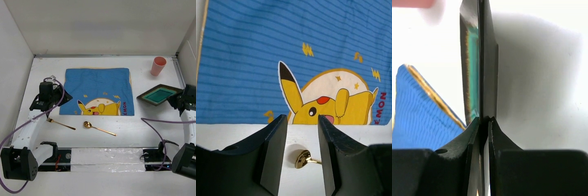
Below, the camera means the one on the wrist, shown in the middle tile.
In camera coordinates, the gold spoon located at (303, 158) has a depth of 0.313m.
